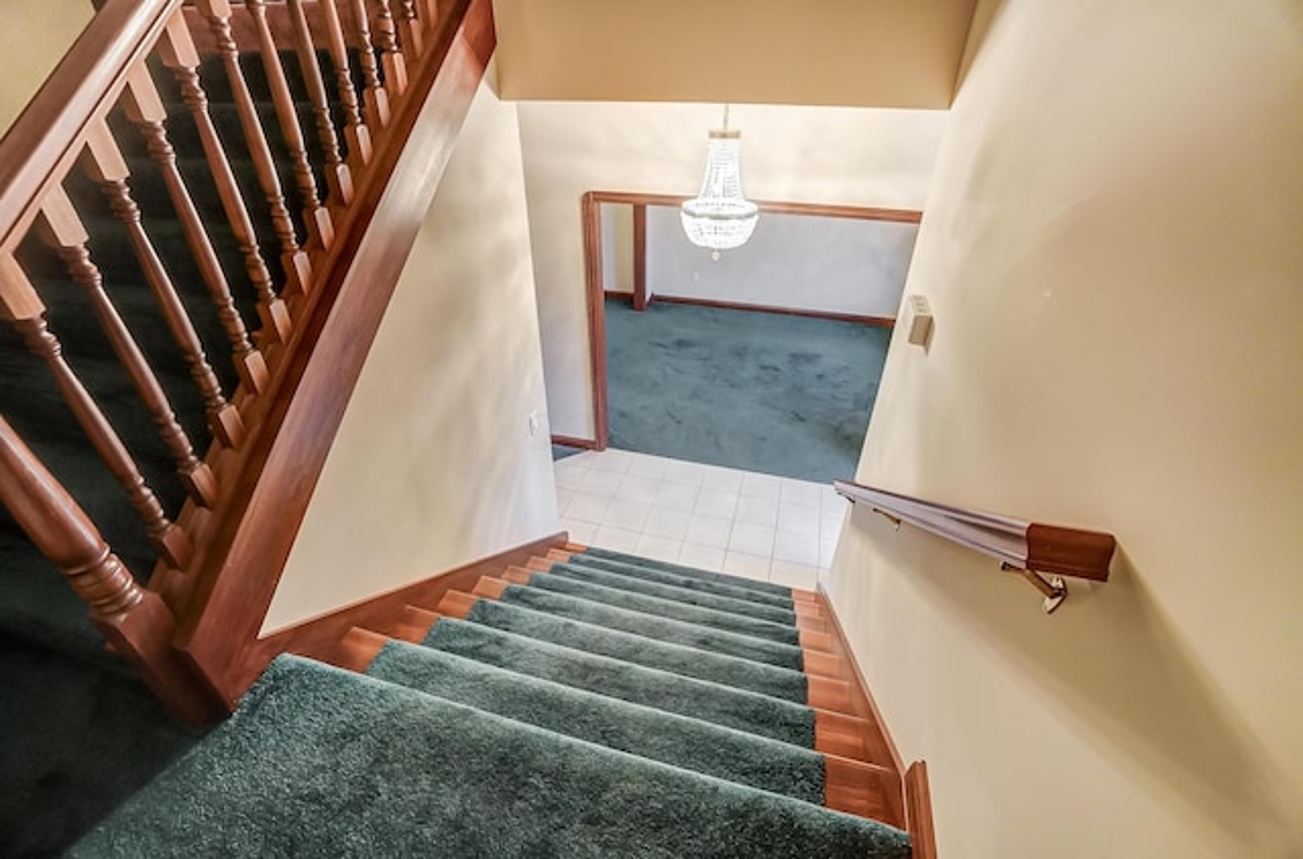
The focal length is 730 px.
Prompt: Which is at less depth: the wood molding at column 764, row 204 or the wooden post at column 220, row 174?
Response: the wooden post

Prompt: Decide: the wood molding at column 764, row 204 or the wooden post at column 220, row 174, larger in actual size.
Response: the wood molding

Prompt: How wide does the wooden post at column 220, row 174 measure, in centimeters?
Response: 4 cm

